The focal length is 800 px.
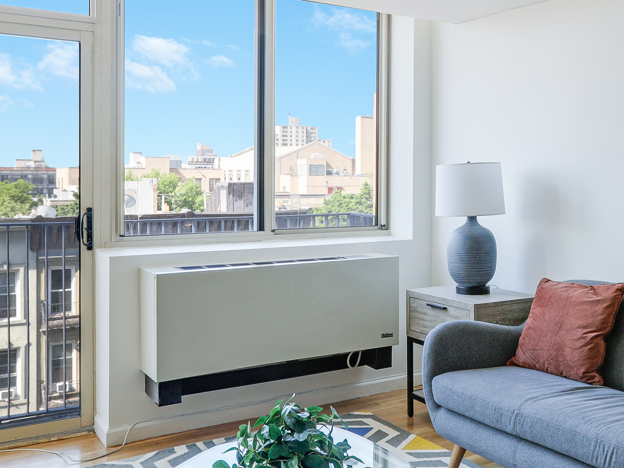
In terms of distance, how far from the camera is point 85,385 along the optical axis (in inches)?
169

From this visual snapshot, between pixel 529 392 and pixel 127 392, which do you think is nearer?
pixel 529 392

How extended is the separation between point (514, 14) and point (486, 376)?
1972 mm

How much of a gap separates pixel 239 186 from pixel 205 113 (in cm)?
45

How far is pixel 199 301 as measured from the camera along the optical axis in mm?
3984

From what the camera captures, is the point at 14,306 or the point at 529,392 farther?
the point at 14,306

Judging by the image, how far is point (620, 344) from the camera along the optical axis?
3231 mm

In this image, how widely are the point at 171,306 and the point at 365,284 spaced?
3.42 feet

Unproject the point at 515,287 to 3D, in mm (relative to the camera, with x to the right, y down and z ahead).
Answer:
(1107, 288, 4188)

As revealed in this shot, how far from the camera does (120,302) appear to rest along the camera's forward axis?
4089 mm

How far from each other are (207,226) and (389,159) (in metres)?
1.21

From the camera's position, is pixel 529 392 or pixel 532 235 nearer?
pixel 529 392

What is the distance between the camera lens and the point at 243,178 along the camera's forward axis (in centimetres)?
464

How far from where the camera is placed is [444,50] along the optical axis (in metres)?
4.68

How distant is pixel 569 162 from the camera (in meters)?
3.80

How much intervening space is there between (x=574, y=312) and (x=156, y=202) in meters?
2.26

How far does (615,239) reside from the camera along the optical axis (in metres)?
3.56

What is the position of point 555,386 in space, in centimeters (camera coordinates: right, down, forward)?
(98, 61, 312)

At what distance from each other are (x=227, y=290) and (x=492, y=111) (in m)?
1.71

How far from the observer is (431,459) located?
3.59 metres

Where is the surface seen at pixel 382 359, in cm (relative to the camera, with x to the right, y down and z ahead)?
(42, 70, 454)
